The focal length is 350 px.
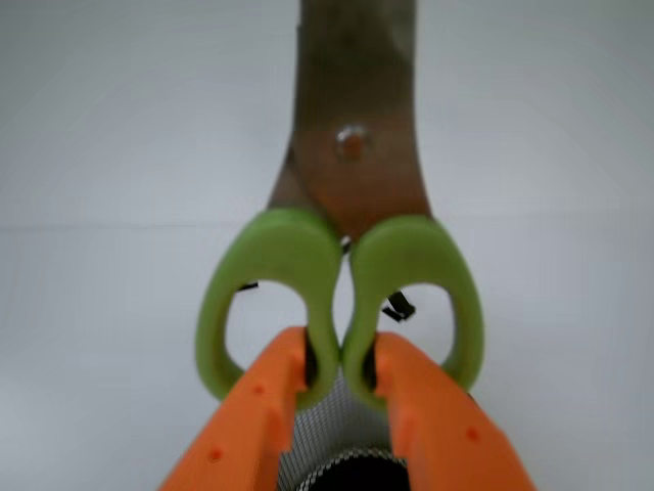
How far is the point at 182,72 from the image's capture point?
377mm

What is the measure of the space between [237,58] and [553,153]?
0.36 m

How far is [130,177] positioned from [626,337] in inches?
21.15

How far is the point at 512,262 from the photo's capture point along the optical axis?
351 mm

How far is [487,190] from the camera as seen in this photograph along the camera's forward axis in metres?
0.41

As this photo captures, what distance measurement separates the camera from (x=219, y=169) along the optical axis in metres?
0.42

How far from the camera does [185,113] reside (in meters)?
0.40

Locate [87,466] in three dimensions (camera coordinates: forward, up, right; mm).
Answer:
(229, -143, -167)

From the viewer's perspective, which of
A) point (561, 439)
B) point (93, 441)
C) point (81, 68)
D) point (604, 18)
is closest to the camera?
point (561, 439)

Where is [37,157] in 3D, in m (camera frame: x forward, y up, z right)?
(0.441, 0.121, -0.384)

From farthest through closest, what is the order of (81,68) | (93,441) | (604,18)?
(81,68) > (604,18) > (93,441)

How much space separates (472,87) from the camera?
37.0 centimetres

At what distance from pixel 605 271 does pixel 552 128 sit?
0.16 m

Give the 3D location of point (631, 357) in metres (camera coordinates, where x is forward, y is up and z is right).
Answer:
(0.249, -0.076, 0.210)

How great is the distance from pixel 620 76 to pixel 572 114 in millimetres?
54

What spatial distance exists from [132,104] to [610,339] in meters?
0.52

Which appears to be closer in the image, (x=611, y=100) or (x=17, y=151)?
(x=611, y=100)

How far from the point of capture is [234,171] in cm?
42.2

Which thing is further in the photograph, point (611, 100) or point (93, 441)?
point (611, 100)

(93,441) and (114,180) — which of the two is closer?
(93,441)

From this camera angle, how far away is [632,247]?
1.145ft

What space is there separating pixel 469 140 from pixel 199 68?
1.000 ft

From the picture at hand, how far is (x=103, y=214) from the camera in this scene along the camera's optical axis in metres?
0.47
